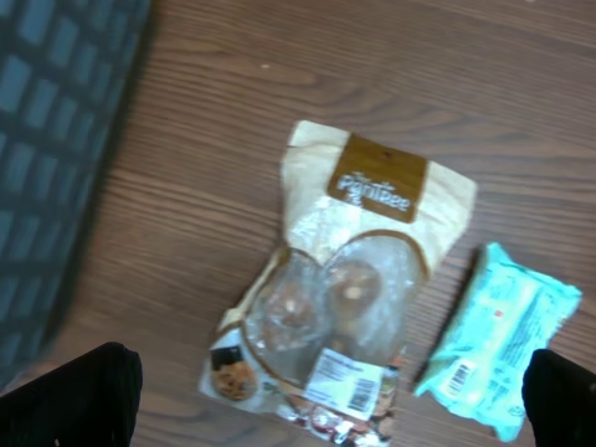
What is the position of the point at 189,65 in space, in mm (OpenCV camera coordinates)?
(-91, -134, 350)

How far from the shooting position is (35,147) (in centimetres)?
22.6

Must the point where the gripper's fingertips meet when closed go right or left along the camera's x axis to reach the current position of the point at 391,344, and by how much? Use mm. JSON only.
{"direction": "right", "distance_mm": 60}

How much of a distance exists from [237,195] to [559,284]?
0.256 meters

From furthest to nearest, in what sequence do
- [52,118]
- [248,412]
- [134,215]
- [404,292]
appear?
[134,215] → [248,412] → [404,292] → [52,118]

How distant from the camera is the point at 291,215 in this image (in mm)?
299

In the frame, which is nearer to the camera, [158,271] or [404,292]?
[404,292]

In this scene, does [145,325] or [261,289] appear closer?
[261,289]

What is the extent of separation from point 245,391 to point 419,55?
0.304 meters

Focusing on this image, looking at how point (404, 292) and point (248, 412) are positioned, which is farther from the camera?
point (248, 412)

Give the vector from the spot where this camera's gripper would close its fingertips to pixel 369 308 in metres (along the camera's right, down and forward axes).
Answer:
(0.045, 0.026, 0.188)

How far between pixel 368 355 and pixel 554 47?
1.003 ft

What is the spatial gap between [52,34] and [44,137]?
0.176ft

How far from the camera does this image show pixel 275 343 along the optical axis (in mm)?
288

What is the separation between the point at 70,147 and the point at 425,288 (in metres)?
0.267

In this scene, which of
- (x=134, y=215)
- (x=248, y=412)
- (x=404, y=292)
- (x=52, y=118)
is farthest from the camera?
(x=134, y=215)

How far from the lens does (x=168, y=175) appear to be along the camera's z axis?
1.112 ft

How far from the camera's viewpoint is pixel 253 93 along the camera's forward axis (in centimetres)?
34.3

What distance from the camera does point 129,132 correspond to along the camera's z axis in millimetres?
345

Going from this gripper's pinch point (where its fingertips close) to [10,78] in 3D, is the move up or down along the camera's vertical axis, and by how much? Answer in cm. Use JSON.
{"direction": "up", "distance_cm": 10.1}

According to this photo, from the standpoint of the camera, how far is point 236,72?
346 millimetres

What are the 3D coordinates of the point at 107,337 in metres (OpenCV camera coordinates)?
(-0.149, 0.089, 0.327)

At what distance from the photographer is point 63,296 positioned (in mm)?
329

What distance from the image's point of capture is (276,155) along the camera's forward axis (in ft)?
1.099

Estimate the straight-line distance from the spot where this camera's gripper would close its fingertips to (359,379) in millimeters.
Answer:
198

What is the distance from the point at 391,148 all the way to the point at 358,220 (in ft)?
0.246

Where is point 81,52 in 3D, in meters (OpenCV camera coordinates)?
(-0.125, -0.099, 0.242)
